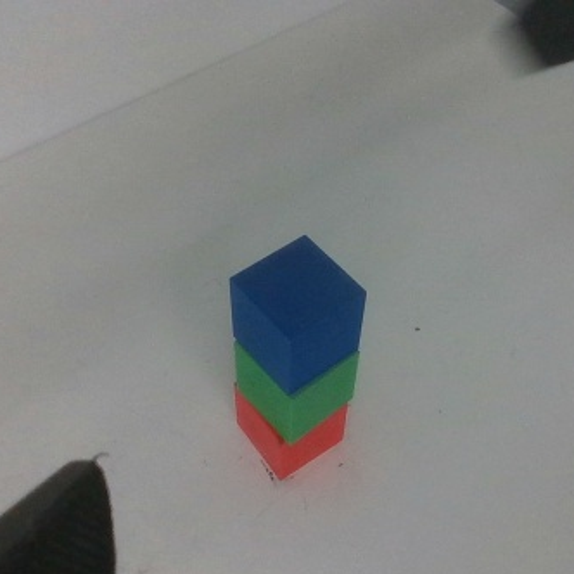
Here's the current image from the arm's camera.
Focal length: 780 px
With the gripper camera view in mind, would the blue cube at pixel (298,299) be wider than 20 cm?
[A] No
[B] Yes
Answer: [A] No
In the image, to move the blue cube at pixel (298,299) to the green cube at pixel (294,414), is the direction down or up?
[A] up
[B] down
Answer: [B] down
